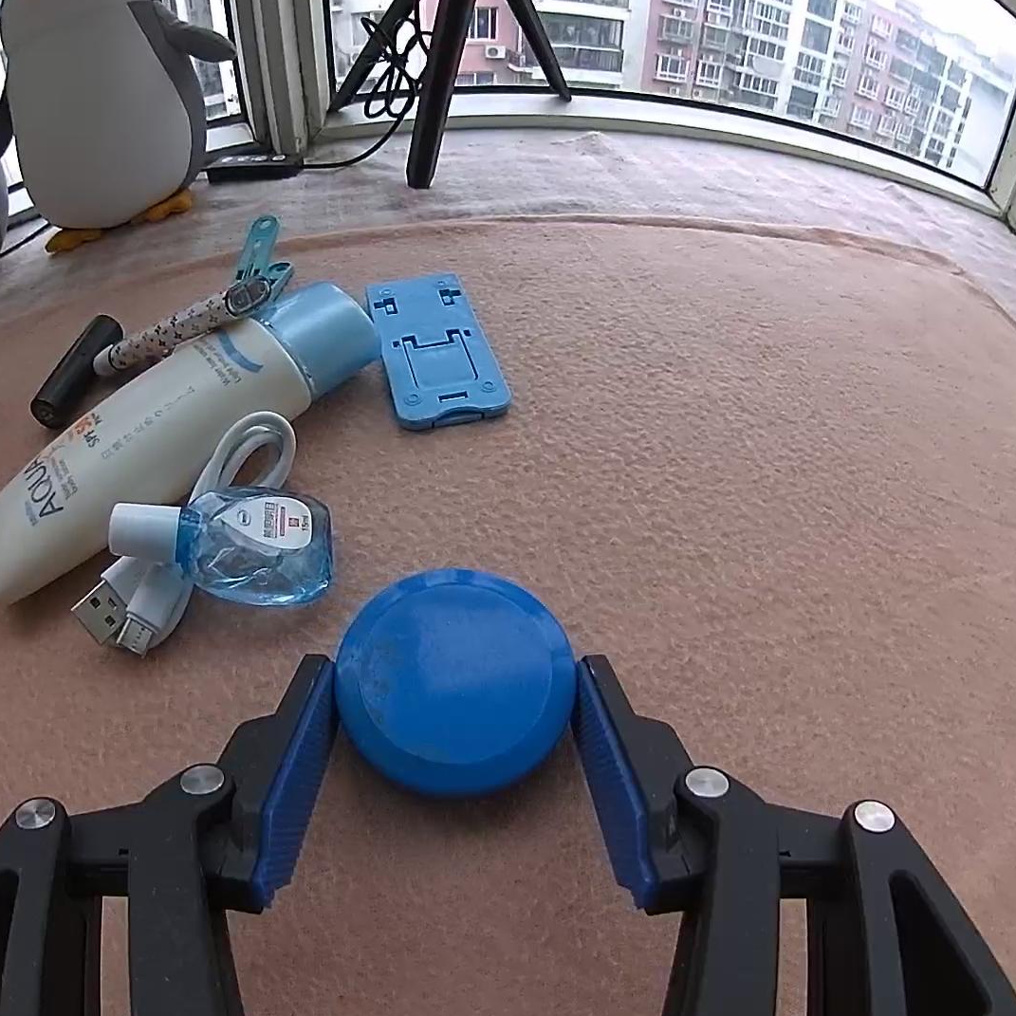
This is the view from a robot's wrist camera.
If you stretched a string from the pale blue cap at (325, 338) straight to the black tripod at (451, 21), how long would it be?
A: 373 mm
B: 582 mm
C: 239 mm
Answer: C
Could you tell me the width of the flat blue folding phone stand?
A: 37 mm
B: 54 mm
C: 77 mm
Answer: A
